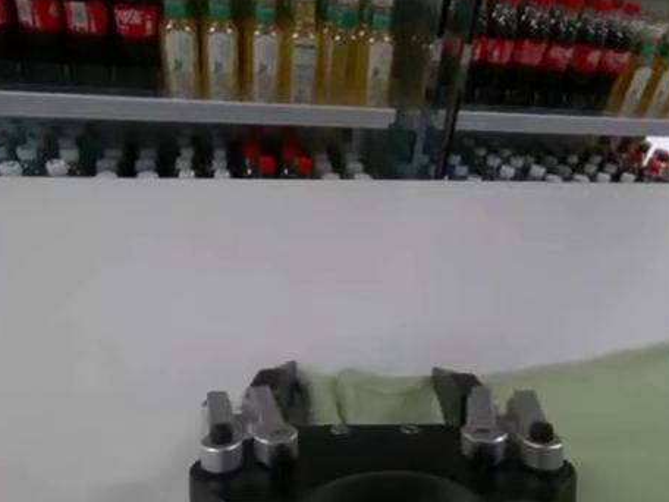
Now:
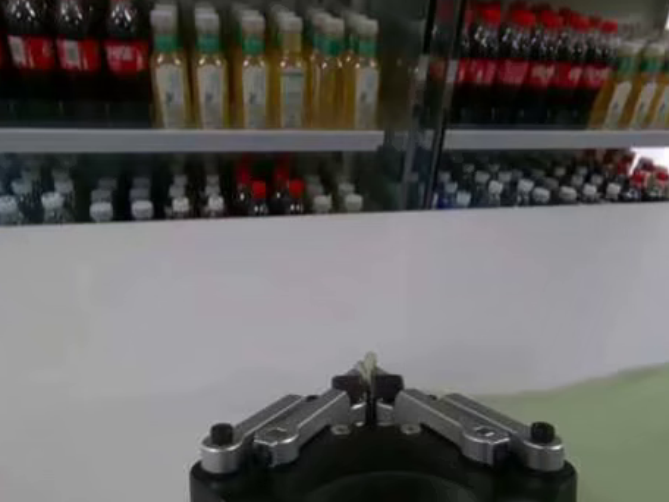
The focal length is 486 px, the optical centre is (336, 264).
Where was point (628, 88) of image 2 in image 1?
[648, 74]
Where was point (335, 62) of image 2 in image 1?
[348, 35]
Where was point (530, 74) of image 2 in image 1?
[548, 55]
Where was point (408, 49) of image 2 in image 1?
[424, 25]
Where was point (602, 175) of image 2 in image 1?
[616, 164]
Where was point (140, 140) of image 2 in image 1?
[147, 108]
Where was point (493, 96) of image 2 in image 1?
[508, 76]
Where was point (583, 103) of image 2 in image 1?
[600, 87]
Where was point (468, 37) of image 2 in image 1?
[486, 14]
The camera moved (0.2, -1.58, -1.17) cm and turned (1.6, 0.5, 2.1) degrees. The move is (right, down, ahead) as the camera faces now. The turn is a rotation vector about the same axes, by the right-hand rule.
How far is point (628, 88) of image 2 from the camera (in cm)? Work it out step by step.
Same point in image 1: (648, 74)
Lens distortion: small
Corrected for the turn = (648, 74) rotated by (-1.6, -0.5, -2.1) degrees = (632, 79)
Parallax in y = 79 − 88 = -9 px, too small to triangulate
Depth ≈ 110.9 cm
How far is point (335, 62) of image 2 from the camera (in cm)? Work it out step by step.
Same point in image 1: (348, 35)
Lens distortion: small
Corrected for the turn = (348, 35) rotated by (-1.6, -0.5, -2.1) degrees = (336, 51)
Parallax in y = 51 − 62 = -11 px
Pixels from centre = 51 − 264 = -213 px
Depth = (focal length × move down − pixels from centre × move ahead) ÷ parallax = (486 × (-1.58) − (-213) × (-1.17)) ÷ (-11) = (-767.88 − 249.21) ÷ (-11) = -1017.09 ÷ (-11) = 92.5 cm
